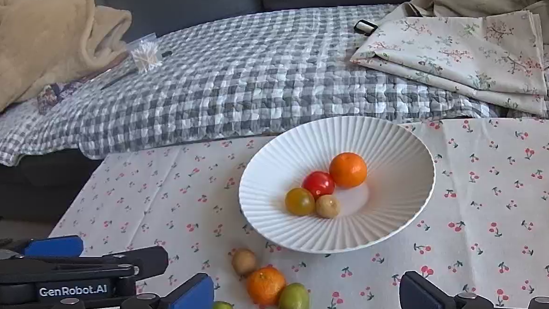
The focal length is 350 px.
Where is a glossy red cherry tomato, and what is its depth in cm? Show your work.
Location: (318, 183)
Edges: (309, 174), (329, 194)
Size in pixels = sqrt((329 - 309)^2 + (194 - 174)^2) = 28 px
Real size ≈ 3.1 cm
Distance from the camera = focal length * real size / size in pixels = 350 * 3.1 / 28 = 38.8 cm
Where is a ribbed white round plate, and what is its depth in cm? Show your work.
Location: (396, 189)
Edges: (240, 203), (434, 165)
Size in pixels = sqrt((434 - 240)^2 + (203 - 165)^2) = 198 px
Real size ≈ 21.3 cm
Distance from the camera = focal length * real size / size in pixels = 350 * 21.3 / 198 = 37.7 cm
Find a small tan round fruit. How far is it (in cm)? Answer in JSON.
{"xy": [328, 209], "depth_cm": 36.6}
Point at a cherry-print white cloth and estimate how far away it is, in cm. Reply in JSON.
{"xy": [521, 217], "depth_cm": 32.8}
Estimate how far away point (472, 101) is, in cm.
44.7
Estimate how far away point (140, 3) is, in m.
0.940
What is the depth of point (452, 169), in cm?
40.3
